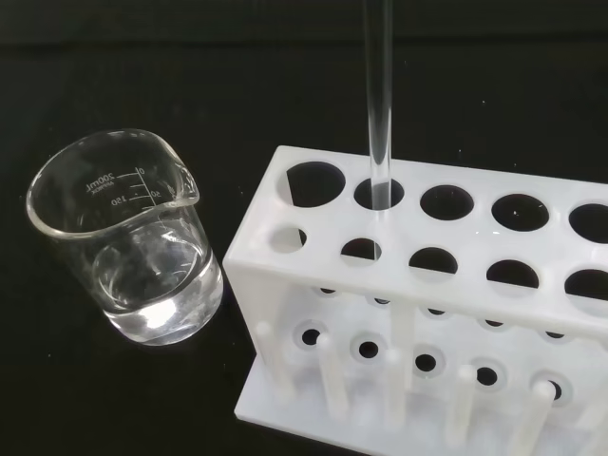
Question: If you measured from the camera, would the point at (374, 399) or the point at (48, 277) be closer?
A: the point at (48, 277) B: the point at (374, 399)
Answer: B

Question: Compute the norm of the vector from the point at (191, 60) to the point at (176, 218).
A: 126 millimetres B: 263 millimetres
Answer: B

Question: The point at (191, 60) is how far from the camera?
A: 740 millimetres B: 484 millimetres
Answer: B

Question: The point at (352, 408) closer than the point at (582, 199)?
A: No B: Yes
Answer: A

